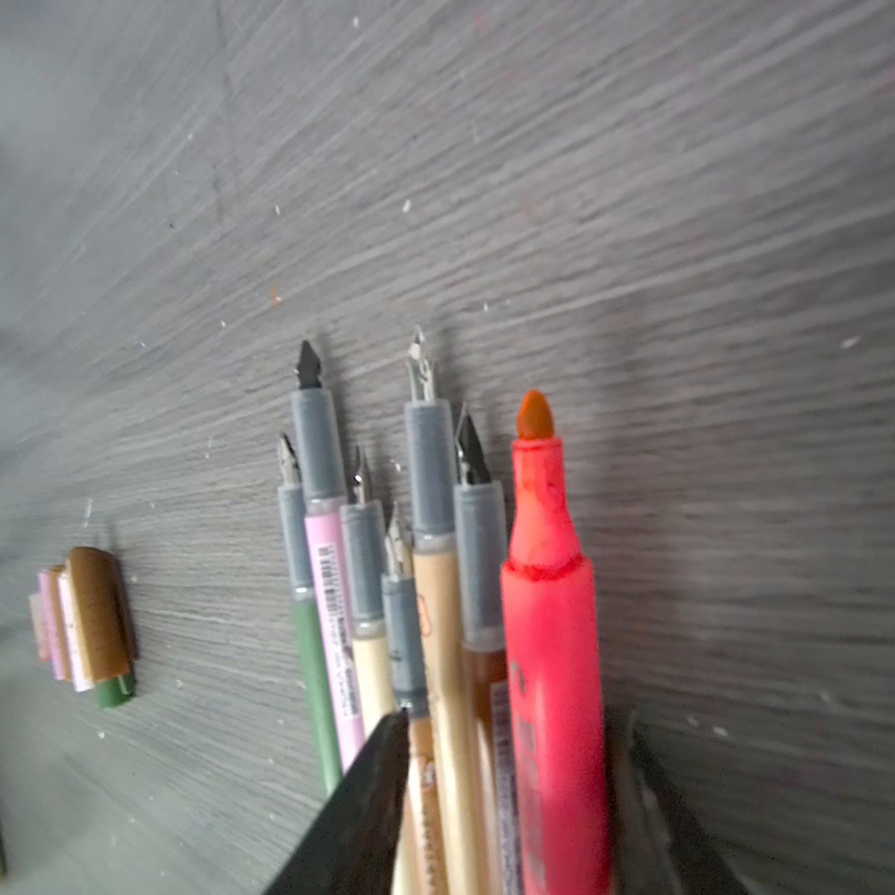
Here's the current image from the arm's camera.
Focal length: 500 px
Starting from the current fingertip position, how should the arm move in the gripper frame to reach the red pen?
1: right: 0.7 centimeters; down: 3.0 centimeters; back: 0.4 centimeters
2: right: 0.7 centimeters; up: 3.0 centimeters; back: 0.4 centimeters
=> 2
